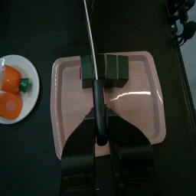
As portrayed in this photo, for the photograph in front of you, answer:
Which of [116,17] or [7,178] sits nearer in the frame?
[7,178]

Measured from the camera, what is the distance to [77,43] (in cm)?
23.8

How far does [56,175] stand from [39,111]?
8.8 centimetres

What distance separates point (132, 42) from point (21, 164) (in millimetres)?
269

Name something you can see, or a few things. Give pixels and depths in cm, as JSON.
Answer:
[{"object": "round dish", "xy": [33, 99], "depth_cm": 20.5}, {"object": "sushi roll", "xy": [103, 67], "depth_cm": 19.5}, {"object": "pink board", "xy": [138, 107], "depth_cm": 23.4}]

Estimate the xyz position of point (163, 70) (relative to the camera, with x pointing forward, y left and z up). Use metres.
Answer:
(0.255, -0.139, 0.045)

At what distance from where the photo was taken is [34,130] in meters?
0.20

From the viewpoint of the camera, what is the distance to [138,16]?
0.27 metres

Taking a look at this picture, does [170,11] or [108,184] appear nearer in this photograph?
[108,184]

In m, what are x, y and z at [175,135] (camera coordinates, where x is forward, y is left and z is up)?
(0.238, -0.155, -0.056)

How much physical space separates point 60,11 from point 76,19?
3.5 centimetres

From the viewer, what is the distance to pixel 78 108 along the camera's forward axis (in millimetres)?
218

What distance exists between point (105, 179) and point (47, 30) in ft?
0.78

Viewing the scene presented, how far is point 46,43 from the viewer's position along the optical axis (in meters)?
0.23

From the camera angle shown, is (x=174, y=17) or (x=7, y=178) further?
(x=174, y=17)

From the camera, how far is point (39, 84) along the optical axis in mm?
212

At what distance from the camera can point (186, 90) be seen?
10.08 inches

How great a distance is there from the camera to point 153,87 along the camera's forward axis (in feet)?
0.78
